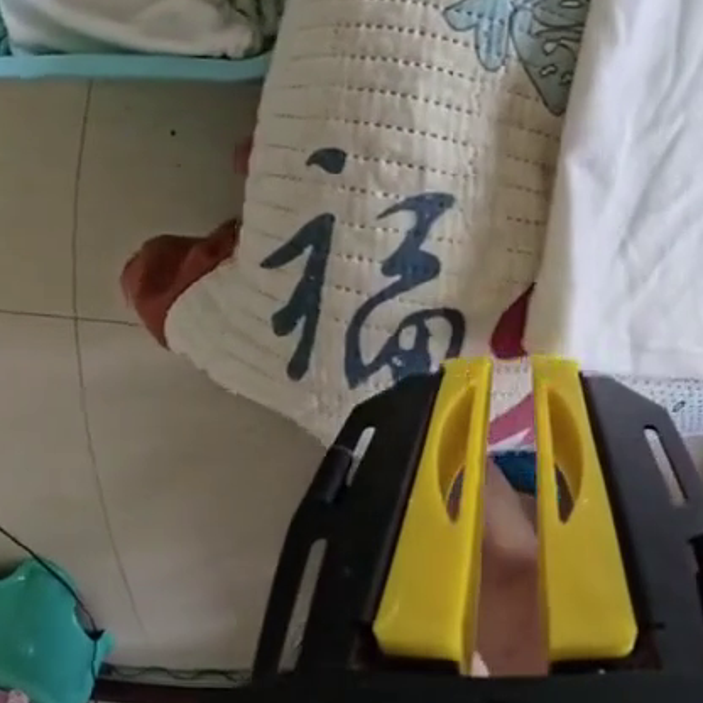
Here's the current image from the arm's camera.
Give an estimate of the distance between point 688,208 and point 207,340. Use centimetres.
28.2 centimetres
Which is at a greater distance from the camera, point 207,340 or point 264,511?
point 264,511
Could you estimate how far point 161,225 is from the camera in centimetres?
66.7 centimetres
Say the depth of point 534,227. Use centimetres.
20.1 centimetres
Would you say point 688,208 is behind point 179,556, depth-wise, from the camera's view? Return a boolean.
false
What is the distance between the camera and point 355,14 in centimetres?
17.9 centimetres
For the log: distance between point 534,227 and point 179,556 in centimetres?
95.1 centimetres
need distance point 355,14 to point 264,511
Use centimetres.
85.8 centimetres
